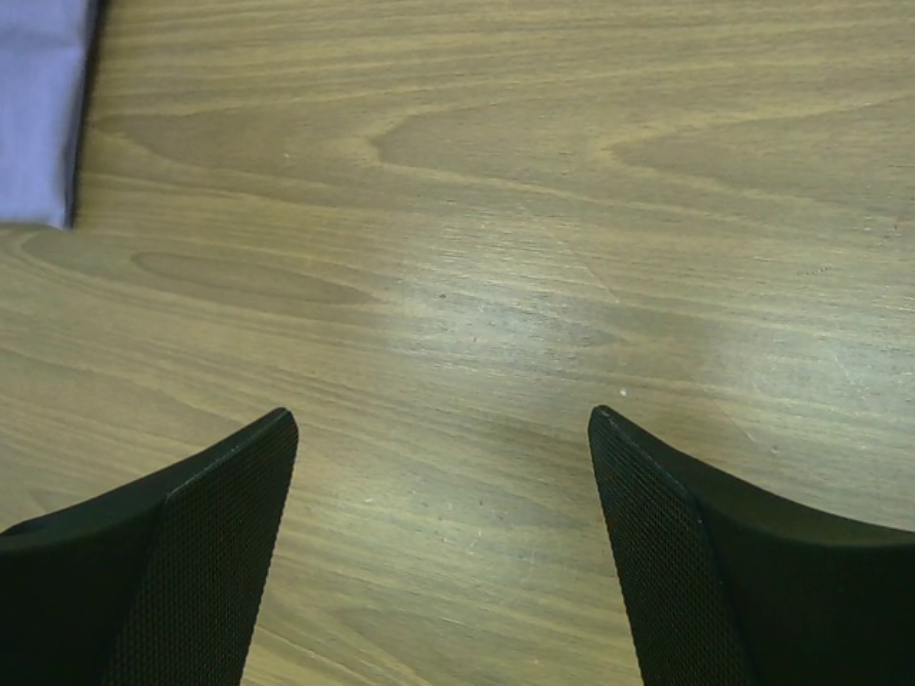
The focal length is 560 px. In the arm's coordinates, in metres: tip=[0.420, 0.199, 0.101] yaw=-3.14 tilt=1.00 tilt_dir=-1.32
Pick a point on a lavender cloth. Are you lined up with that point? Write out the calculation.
Lavender cloth: pixel (46, 35)
Where the gripper would land if lowered straight down: (521, 410)
Offset right in the picture ≈ -0.259 m
Offset up in the picture ≈ 0.206 m
Picture right, in the arm's axes = (cos(yaw), sin(yaw)) = (cos(-3.14), sin(-3.14)) = (-1.000, -0.002)
Picture up, in the arm's axes = (-sin(yaw), cos(yaw)) = (0.002, -1.000)
Move = offset right × picture right + offset up × picture up = -0.259 × (-1.000, -0.002) + 0.206 × (0.002, -1.000) = (0.259, -0.205) m
Goal = tip + move = (0.420, 0.199) + (0.259, -0.205) = (0.679, -0.006) m
Length of the move = √(0.259² + (-0.205)²) = 0.330 m
Lined up (within 0.02 m)? 0.330 ≥ 0.02, so no
